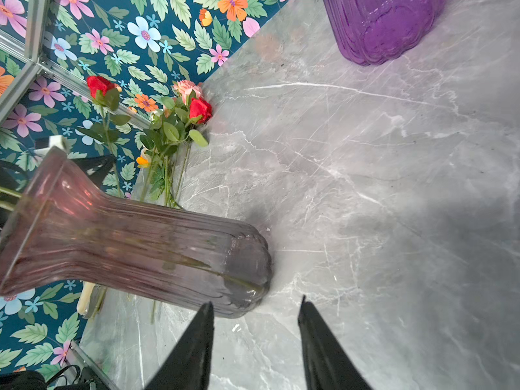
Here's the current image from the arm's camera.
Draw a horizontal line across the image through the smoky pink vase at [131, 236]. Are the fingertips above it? no
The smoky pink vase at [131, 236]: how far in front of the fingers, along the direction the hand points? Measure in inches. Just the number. 2.9
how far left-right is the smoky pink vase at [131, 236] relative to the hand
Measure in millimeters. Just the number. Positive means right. -94
